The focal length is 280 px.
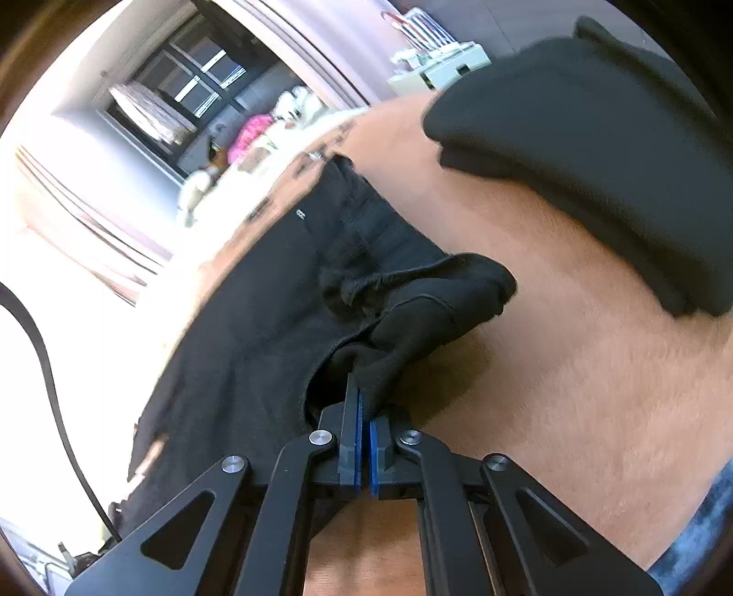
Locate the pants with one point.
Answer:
(284,298)

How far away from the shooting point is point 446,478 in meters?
0.060

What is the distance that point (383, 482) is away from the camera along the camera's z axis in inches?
2.54
